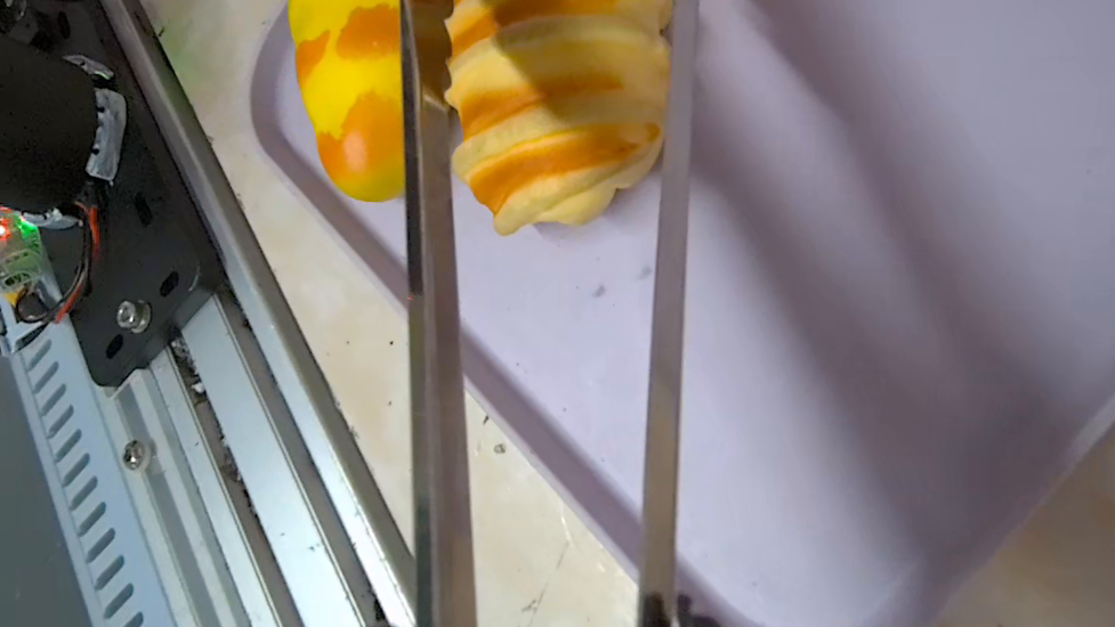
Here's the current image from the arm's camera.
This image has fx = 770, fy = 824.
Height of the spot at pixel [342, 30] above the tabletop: 0.040 m
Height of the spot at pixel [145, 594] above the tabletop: 0.000 m
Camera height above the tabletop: 0.206 m
